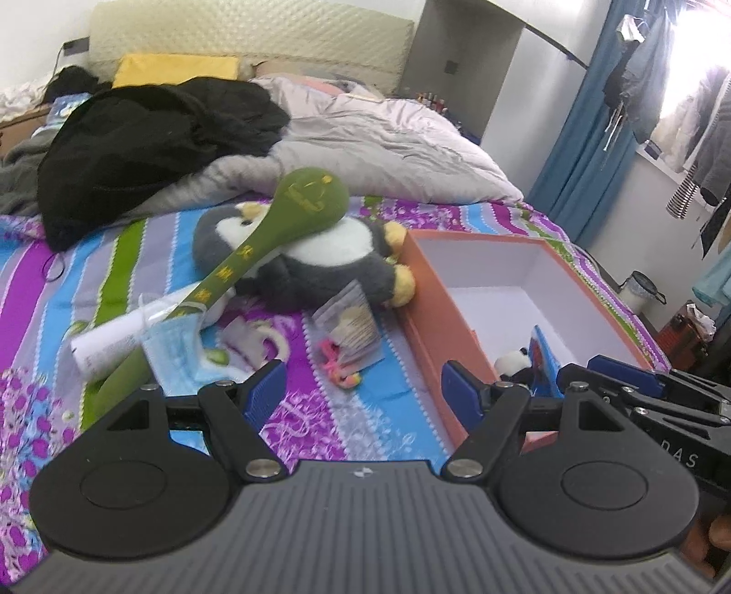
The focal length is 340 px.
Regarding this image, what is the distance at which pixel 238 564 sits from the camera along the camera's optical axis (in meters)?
0.035

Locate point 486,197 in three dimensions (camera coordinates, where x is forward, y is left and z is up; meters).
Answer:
(0.897, -0.341, 0.251)

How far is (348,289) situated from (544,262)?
40.8cm

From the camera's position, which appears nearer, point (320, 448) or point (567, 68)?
point (320, 448)

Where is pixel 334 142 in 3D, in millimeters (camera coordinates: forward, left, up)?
(770, 74, 347)

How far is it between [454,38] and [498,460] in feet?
7.746

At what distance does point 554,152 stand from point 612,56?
2.987 feet

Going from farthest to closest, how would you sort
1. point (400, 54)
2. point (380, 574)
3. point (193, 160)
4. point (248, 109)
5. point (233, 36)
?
point (400, 54) > point (233, 36) > point (248, 109) > point (193, 160) > point (380, 574)

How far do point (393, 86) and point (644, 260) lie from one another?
2006 mm

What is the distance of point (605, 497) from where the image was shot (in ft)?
0.138

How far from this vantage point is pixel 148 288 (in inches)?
16.54

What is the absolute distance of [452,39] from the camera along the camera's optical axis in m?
1.707

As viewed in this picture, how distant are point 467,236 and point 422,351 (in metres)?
0.210

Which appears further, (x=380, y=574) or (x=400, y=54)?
(x=400, y=54)

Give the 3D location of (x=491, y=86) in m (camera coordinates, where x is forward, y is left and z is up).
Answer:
(1.673, -0.748, 1.188)

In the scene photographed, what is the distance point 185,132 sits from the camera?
503mm

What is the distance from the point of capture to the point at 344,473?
58mm

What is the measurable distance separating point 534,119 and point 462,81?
1.755ft

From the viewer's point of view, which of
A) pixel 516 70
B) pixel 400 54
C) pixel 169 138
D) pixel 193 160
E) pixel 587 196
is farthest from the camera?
pixel 587 196

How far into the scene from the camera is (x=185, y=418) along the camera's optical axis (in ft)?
0.274

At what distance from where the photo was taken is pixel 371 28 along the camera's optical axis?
1.520 metres

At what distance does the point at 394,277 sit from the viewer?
0.449 metres

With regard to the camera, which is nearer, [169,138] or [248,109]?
[169,138]
